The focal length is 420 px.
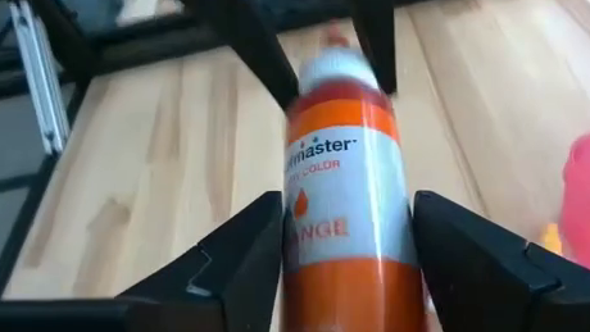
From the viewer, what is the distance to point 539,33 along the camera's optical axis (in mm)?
365

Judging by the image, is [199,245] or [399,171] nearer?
[199,245]

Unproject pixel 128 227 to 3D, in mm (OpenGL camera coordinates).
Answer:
(-136, -50, -354)

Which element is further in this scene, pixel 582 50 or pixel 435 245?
pixel 582 50

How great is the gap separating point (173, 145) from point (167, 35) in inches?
6.55

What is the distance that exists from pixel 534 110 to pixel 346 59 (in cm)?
25.5

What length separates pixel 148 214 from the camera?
0.36m

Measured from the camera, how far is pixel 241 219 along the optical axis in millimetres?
88

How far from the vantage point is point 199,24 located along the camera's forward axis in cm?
48.4

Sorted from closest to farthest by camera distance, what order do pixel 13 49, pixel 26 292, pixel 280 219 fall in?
1. pixel 280 219
2. pixel 26 292
3. pixel 13 49

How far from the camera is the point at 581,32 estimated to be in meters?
0.35

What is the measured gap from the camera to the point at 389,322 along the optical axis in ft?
0.28

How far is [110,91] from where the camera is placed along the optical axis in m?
0.48

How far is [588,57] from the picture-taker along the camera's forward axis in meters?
0.34

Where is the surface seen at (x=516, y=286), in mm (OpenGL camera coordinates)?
(33, -18, -62)

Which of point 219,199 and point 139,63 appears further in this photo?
point 139,63

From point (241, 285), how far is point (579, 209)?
0.24m

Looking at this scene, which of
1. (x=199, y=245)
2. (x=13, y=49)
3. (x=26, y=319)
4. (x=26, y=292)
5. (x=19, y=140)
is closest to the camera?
(x=26, y=319)

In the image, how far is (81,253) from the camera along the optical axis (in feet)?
1.15

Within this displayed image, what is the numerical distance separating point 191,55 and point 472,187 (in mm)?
341

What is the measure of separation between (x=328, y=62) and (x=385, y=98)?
0.02m

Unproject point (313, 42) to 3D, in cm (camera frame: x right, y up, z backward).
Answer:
(2.0, 13.1, -43.9)

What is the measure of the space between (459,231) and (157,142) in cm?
36.8
